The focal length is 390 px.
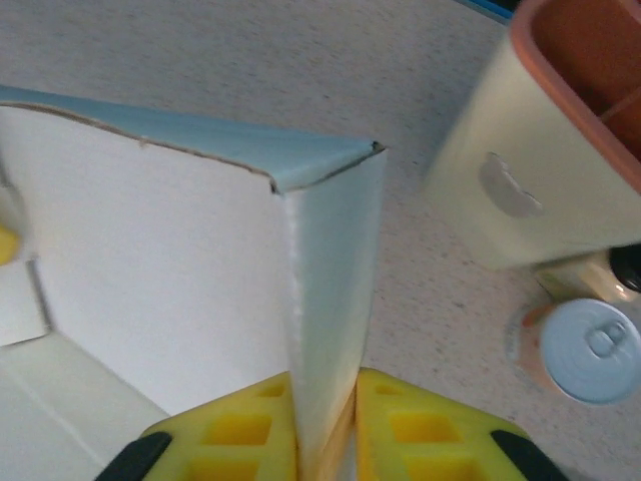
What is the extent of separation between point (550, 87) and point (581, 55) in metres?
0.03

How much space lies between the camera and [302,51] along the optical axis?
401 millimetres

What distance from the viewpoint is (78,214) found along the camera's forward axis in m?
0.17

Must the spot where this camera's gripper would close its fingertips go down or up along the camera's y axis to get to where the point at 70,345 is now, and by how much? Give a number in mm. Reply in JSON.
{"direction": "down", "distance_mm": 20}

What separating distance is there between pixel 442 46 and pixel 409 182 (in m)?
0.15

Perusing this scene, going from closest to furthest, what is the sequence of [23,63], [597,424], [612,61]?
[612,61] < [597,424] < [23,63]

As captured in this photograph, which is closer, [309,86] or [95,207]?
[95,207]

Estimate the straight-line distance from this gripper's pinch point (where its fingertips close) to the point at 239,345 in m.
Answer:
0.07

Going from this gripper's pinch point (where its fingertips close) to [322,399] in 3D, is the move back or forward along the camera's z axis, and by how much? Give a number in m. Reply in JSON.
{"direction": "back", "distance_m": 0.019}

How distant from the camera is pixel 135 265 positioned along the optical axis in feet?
0.54

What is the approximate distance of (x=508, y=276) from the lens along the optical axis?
355 millimetres

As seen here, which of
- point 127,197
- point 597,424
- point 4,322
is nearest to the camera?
point 127,197

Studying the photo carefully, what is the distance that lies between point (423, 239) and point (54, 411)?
0.30m

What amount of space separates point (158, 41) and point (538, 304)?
0.45 metres

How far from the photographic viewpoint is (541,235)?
0.25 m

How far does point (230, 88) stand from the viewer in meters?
0.39

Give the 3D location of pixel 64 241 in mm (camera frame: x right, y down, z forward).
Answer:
(-120, -2, 182)

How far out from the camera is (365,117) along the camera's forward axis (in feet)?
1.27

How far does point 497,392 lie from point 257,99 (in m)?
0.35

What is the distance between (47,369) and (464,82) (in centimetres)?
41.5

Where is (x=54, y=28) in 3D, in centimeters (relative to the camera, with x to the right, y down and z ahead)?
(-28.1, -22.7, 40.8)

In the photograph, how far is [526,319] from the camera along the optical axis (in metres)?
0.32

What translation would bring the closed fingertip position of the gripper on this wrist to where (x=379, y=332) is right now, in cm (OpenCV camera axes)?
(4.9, 4.3, 25.3)

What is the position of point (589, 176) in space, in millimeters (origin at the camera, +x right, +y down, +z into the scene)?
(124, -31, 181)

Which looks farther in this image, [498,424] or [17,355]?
[17,355]

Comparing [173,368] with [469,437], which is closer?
[469,437]

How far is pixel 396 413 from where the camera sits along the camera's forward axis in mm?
70
